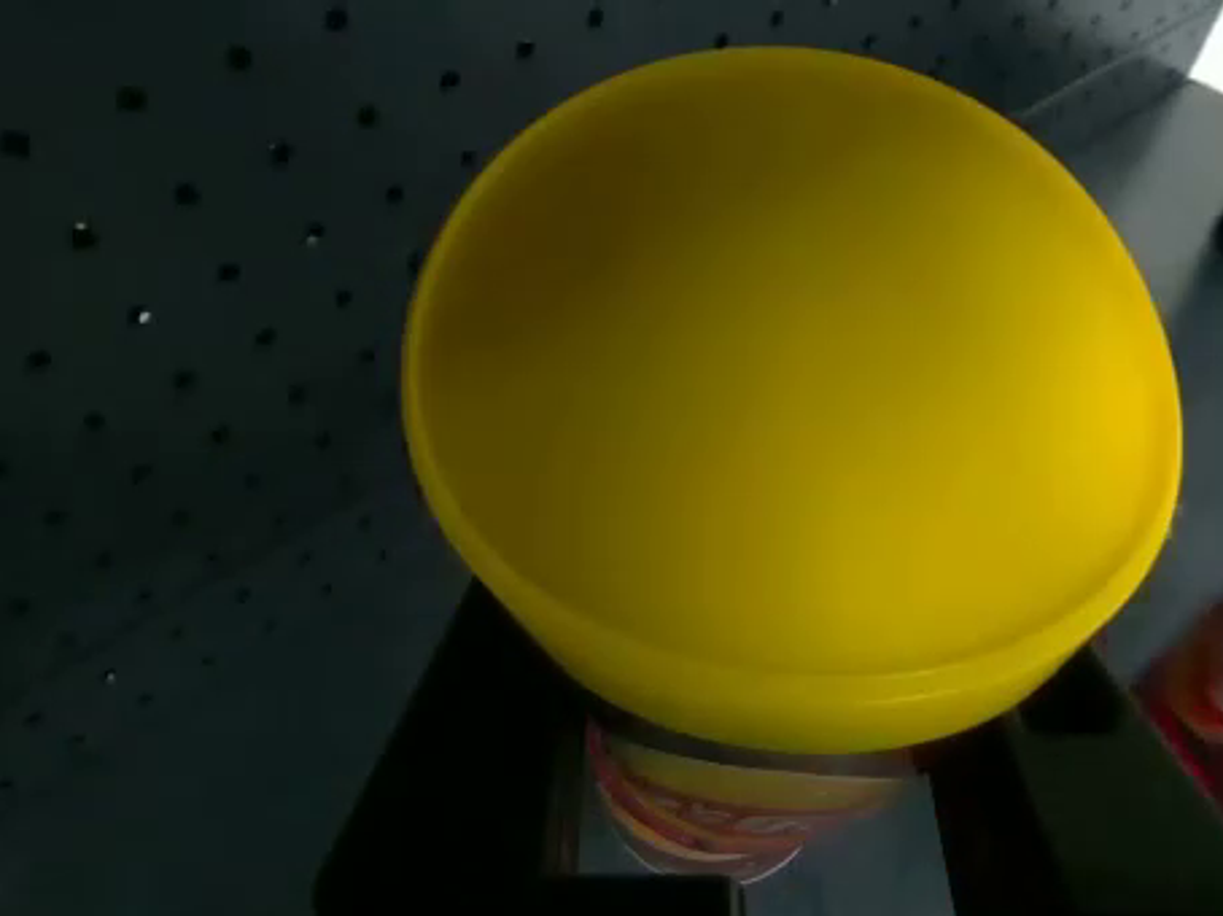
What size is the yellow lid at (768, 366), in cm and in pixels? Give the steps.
True size ≈ 6.6 cm
Edges: (599, 84), (982, 722)
Apparent size = √((982 - 599)² + (722 - 84)²) = 744 px
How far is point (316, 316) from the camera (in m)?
0.29
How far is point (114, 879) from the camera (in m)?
0.30
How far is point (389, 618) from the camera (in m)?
0.36
